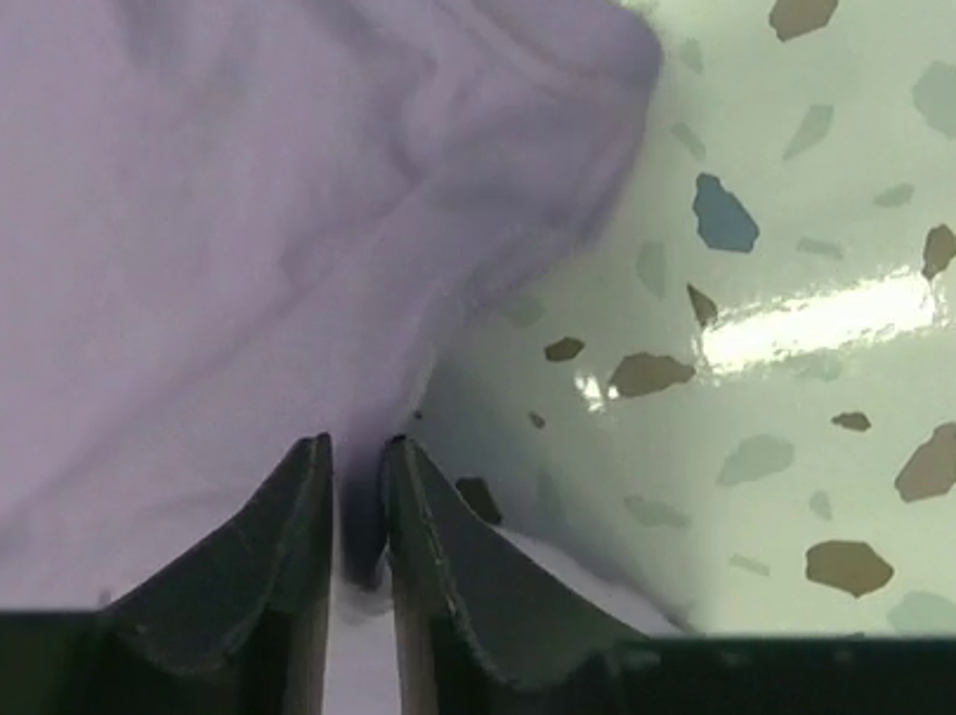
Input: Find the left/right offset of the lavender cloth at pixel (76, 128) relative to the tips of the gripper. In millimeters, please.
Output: 77 millimeters left
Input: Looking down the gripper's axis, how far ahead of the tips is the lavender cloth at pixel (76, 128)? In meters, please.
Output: roughly 0.123 meters
